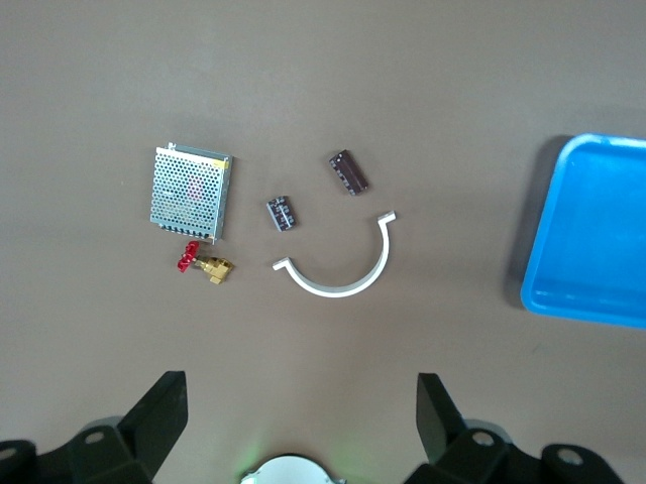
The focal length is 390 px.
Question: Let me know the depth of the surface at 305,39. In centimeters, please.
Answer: 53.1 centimeters from the camera.

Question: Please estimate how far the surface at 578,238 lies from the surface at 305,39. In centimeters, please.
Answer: I get 48.9 centimeters.

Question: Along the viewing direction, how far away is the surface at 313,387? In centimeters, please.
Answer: Roughly 67.3 centimeters.

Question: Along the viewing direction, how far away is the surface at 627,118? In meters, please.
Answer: Maybe 0.533 meters.

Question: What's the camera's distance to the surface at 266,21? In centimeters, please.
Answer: The depth is 52.7 centimeters.

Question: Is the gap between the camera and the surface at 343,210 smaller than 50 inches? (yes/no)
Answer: yes

